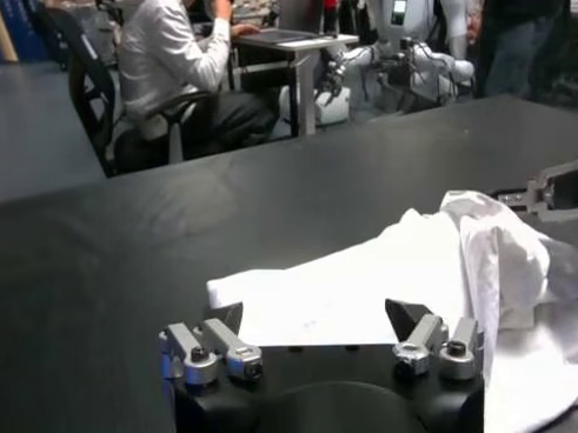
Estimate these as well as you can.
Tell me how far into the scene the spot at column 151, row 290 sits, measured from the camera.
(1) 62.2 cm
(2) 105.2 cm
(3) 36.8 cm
3
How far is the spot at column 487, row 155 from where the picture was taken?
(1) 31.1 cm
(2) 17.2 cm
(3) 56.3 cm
3
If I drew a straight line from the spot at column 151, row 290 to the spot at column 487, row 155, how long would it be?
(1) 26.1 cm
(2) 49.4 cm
2
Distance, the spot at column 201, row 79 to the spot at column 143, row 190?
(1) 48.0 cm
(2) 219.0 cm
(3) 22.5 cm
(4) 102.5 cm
4
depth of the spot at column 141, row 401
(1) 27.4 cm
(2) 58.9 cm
1
